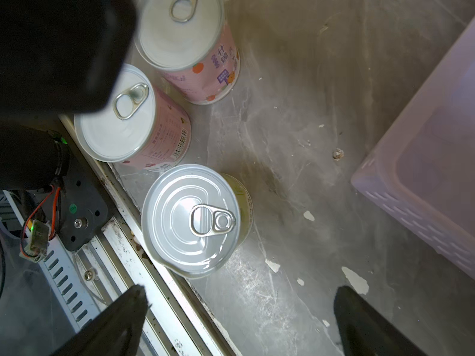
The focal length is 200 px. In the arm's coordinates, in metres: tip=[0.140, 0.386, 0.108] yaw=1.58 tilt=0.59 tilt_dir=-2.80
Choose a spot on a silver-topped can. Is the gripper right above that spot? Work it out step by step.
Silver-topped can: pixel (193, 224)
Where the gripper would land: (258, 248)
Error right in the picture ~ -0.039 m
Error up in the picture ~ 0.025 m
Picture right, in the arm's axes = (cos(yaw), sin(yaw)) = (cos(1.58), sin(1.58)) = (-0.009, 1.000)
Picture up, in the arm's axes = (-sin(yaw), cos(yaw)) = (-1.000, -0.009)
Move = error right * picture right + error up * picture up = -0.039 * (-0.009, 1.000) + 0.025 * (-1.000, -0.009) = (-0.025, -0.039) m
Goal = tip + move = (0.140, 0.386) + (-0.025, -0.039) = (0.115, 0.347) m
Length of the move = sqrt((-0.025)**2 + (-0.039)**2) = 0.046 m
Lined up (within 0.02 m)? 0.046 >= 0.02, so no
